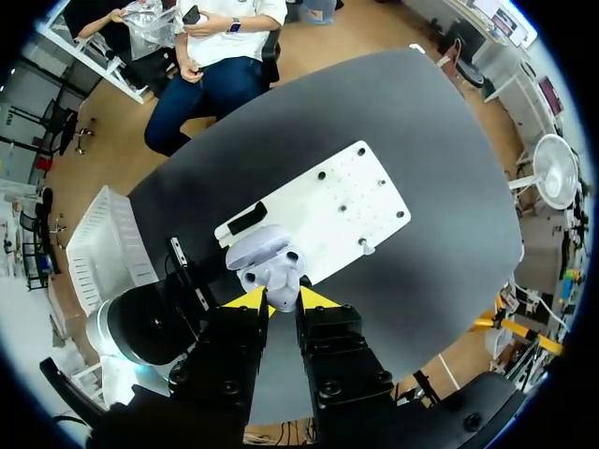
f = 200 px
Which is the far one, the surface at (194, 143) or the surface at (194, 103)? Return JSON.
Answer:
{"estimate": "surface at (194, 103)"}
Say the depth of the surface at (246, 224). I need it in millimeters. Return JSON.
Answer:
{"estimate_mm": 293}
How far off is the surface at (153, 188) from the surface at (194, 143)? I need it in millimeters. Return JSON.
Answer:
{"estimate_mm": 129}
